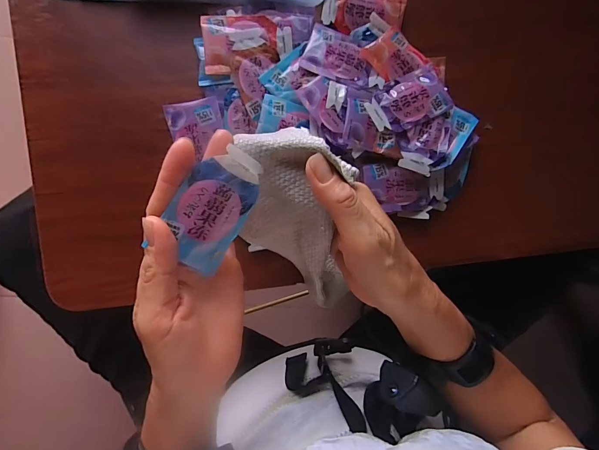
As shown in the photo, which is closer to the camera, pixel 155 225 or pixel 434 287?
pixel 155 225

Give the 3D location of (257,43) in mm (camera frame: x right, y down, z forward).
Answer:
(-37, -160, 296)

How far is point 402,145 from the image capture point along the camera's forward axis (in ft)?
0.995

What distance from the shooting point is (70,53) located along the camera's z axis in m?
0.292

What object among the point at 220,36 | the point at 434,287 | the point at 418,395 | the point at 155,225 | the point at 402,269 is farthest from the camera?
the point at 220,36

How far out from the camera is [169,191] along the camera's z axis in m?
0.192

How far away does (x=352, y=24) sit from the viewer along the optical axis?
0.311 meters

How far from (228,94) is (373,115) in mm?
131

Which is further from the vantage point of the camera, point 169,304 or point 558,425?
point 558,425

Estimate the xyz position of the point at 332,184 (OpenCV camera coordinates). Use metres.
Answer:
(0.019, -0.023, 0.191)

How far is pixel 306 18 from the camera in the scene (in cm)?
30.7

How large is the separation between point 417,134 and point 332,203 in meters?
0.160

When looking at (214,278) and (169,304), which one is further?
(214,278)

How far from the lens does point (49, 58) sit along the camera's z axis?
29.0 centimetres

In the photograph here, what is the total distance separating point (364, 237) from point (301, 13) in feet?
0.762

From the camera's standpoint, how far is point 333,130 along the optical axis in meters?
0.298

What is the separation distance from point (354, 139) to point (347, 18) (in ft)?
0.381

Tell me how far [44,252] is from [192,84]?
0.653ft

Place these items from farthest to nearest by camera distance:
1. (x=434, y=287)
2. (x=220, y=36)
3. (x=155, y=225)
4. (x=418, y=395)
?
(x=220, y=36), (x=418, y=395), (x=434, y=287), (x=155, y=225)

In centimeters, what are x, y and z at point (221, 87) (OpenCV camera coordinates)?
(-6.9, -12.2, 30.1)

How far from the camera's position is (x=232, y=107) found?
0.301 metres

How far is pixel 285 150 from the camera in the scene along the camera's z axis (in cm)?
20.0

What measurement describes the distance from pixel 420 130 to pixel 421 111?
1.7 centimetres
